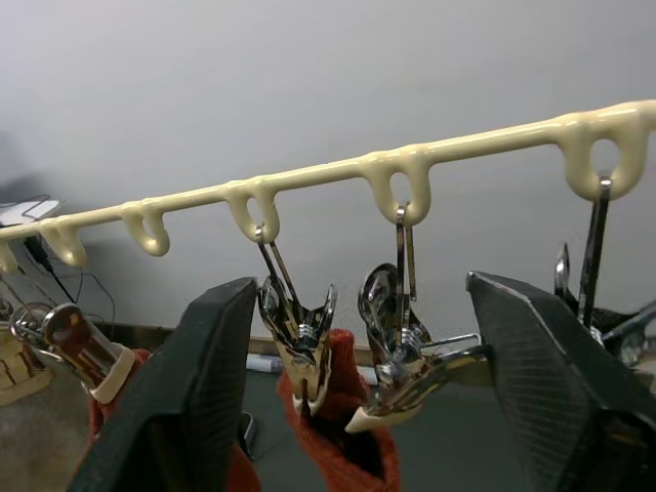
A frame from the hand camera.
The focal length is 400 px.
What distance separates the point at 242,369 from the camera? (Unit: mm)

89 millimetres from the camera.

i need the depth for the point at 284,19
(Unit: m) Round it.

The depth is 0.74 metres.

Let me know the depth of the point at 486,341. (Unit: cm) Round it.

About 10 centimetres.

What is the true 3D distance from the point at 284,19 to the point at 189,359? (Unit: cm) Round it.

Looks like 81 centimetres.

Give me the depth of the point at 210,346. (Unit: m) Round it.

The point at 210,346 sits about 0.07 metres away.

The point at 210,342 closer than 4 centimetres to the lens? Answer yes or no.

No.

